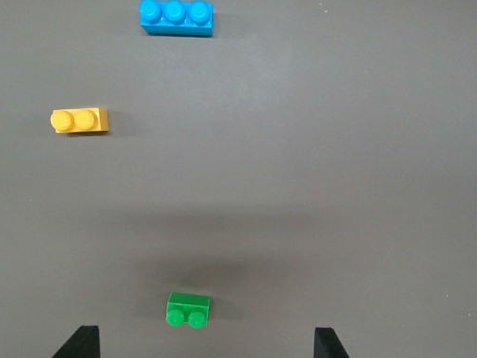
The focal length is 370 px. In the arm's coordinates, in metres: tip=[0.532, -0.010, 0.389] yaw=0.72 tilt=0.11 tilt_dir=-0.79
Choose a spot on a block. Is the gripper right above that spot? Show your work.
Block: pixel (173, 17)
Going straight down, the gripper lands at: (222, 186)
Gap right in the image: about -0.056 m
Gap up in the image: about 0.229 m
Image right, in the arm's axes = (cos(yaw), sin(yaw)) = (cos(0.72), sin(0.72)) = (0.752, 0.659)
Image up, in the arm's axes = (-sin(yaw), cos(yaw)) = (-0.659, 0.752)
Move = gap right * image right + gap up * image up = -0.056 * (0.752, 0.659) + 0.229 * (-0.659, 0.752) = (-0.193, 0.135) m
Target = tip + move = (0.532, -0.010) + (-0.193, 0.135) = (0.339, 0.125) m
Length of the move = sqrt((-0.193)^2 + 0.135^2) = 0.236 m
Lined up (within 0.02 m)? 0.236 >= 0.02, so no
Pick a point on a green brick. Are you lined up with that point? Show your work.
Green brick: pixel (185, 307)
Going straight down, the gripper lands at: (222, 186)
Gap right in the image: about -0.061 m
Gap up in the image: about -0.178 m
Image right, in the arm's axes = (cos(yaw), sin(yaw)) = (cos(0.72), sin(0.72)) = (0.752, 0.659)
Image up, in the arm's axes = (-sin(yaw), cos(yaw)) = (-0.659, 0.752)
Move = gap right * image right + gap up * image up = -0.061 * (0.752, 0.659) + (-0.178) * (-0.659, 0.752) = (0.071, -0.174) m
Target = tip + move = (0.532, -0.010) + (0.071, -0.174) = (0.603, -0.184) m
Length of the move = sqrt(0.071^2 + (-0.174)^2) = 0.188 m
Lined up (within 0.02 m)? 0.188 >= 0.02, so no
